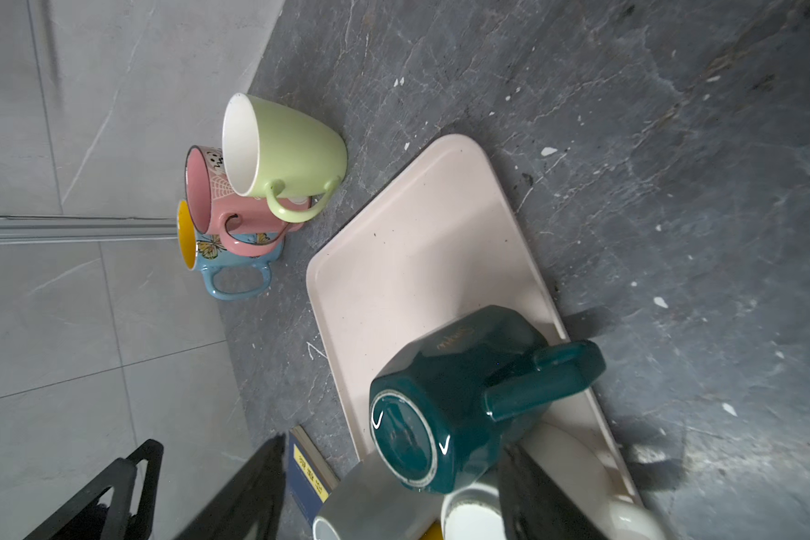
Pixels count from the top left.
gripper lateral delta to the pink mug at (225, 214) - left: 176 mm
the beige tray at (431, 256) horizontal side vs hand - right
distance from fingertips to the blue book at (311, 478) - 434 mm
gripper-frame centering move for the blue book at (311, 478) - left: 123 mm; down: 356 mm
